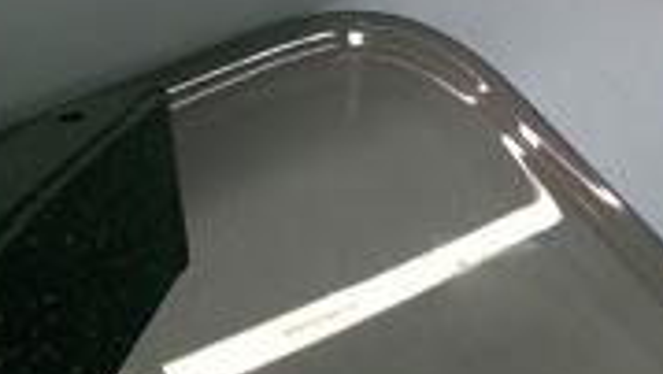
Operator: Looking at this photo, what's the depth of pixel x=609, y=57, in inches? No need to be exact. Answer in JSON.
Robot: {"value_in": 7}
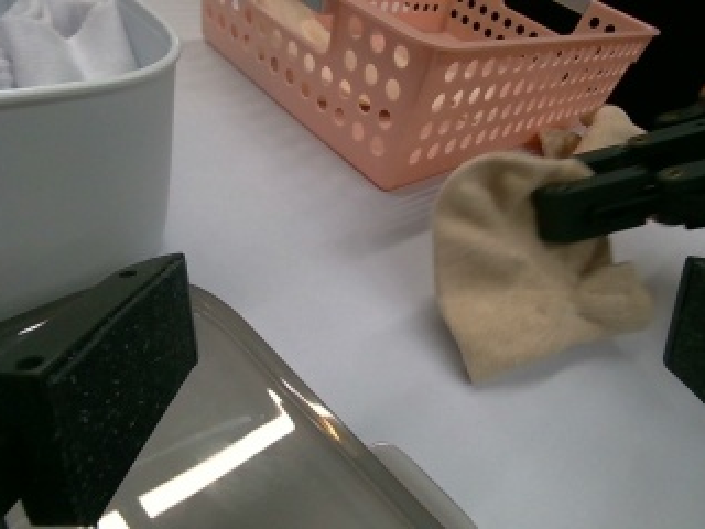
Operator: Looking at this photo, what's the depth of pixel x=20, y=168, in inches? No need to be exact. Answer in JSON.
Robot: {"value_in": 5}
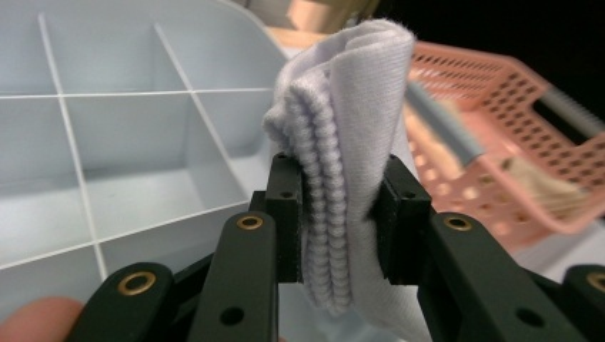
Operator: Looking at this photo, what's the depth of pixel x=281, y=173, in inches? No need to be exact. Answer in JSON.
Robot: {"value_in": 4}
